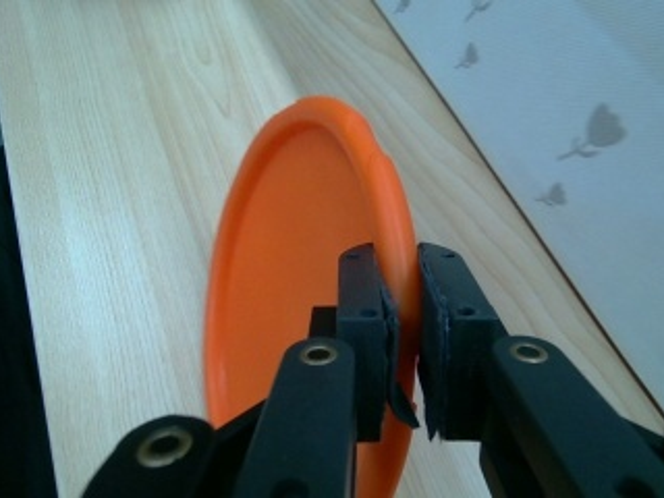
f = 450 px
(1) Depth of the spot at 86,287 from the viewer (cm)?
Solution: The spot at 86,287 sits about 23.4 cm away.
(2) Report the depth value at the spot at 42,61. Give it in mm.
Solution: That's 303 mm.
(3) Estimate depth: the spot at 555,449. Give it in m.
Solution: The spot at 555,449 sits about 0.050 m away.
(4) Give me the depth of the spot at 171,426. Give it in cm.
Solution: Maybe 6.0 cm.
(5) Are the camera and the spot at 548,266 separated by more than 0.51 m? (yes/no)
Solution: No
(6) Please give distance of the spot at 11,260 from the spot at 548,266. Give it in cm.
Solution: roughly 34.3 cm
